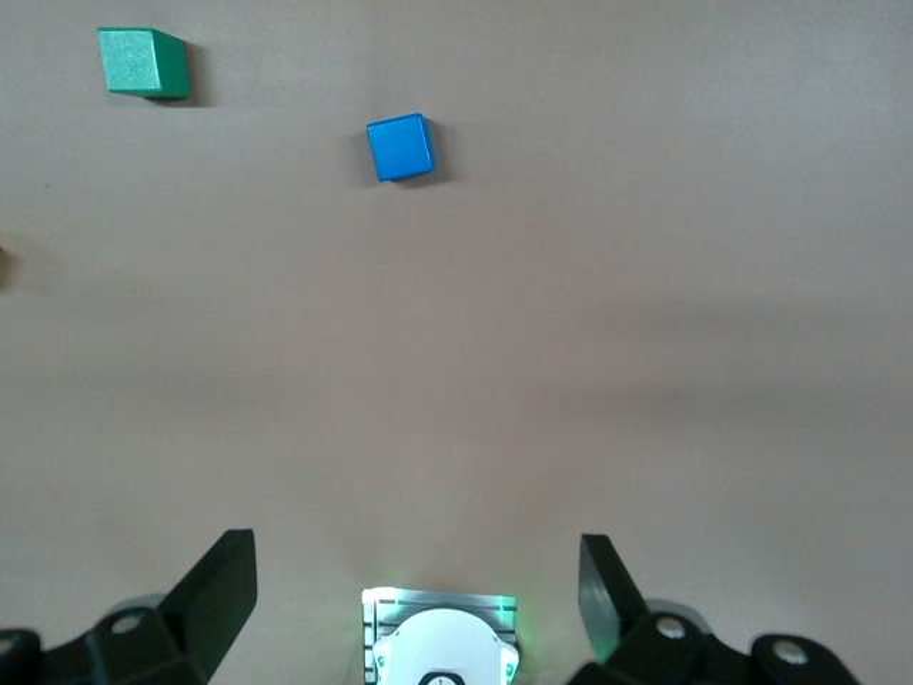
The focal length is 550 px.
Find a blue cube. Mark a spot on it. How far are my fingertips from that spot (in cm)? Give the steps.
Where the fingertips would meet: at (423, 545), depth: about 16.4 cm
Blue cube: at (401, 141), depth: about 47.8 cm
Forward = object depth - fingertip depth = 47.8 - 16.4 = 31.4 cm
Right of the fingertips: about -4.0 cm
Down from the fingertips: about -23.6 cm
Straight-line distance = sqrt(forward^2 + right^2 + down^2) = sqrt(31.4^2 + (-4.0)^2 + (-23.6)^2) = 39.5 cm
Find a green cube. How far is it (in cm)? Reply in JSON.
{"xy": [144, 60], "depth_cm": 46.5}
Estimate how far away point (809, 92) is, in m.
0.498
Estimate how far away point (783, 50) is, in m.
0.489
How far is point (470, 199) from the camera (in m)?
0.541
